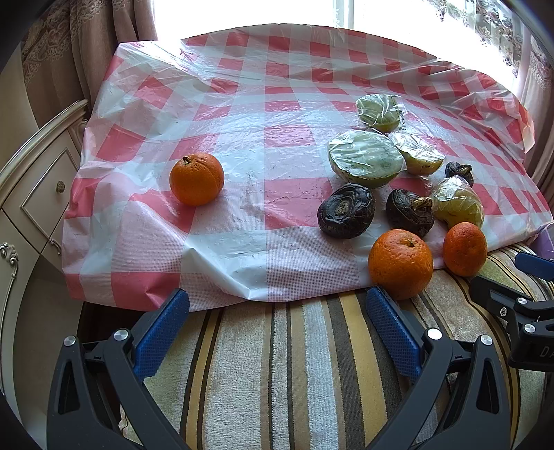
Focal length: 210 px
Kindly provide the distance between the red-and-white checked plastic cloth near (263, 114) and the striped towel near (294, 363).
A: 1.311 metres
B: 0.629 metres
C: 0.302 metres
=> C
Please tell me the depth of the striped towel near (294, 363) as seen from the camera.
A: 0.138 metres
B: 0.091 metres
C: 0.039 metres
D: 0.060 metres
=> B
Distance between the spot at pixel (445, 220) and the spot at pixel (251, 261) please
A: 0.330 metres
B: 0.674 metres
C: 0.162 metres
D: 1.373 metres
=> C
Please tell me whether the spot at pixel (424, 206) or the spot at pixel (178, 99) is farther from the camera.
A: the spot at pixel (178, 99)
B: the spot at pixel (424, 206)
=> A
